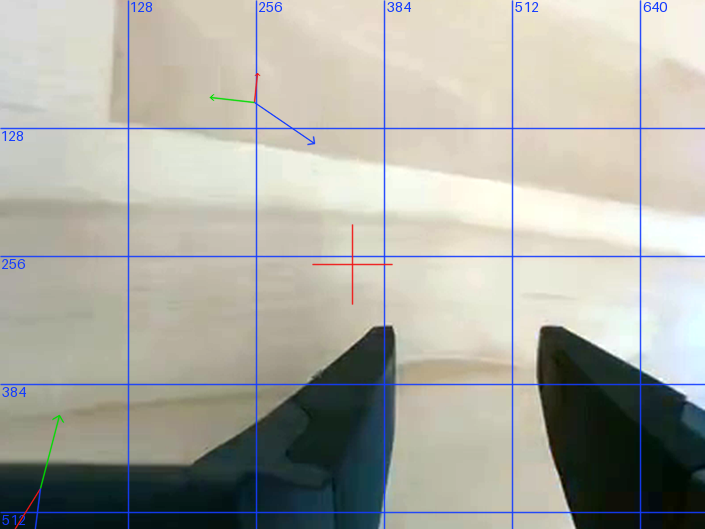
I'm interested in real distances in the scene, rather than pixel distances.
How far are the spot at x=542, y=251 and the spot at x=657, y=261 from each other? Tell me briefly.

About 5.4 centimeters, straight-line.

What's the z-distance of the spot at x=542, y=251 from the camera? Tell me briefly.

Estimated at 14.8 centimeters.

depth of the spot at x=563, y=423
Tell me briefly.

8.9 centimeters.

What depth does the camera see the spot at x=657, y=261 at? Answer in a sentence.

I'd say 17.4 centimeters.

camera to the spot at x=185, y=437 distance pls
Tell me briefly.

10.7 centimeters.

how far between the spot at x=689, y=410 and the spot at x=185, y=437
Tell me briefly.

Just about 8.2 centimeters.

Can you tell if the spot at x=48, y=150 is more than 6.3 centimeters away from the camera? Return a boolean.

true

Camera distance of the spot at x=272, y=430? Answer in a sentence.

It's roughly 6.7 centimeters from the lens.

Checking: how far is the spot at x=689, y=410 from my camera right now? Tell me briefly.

About 6.8 centimeters.

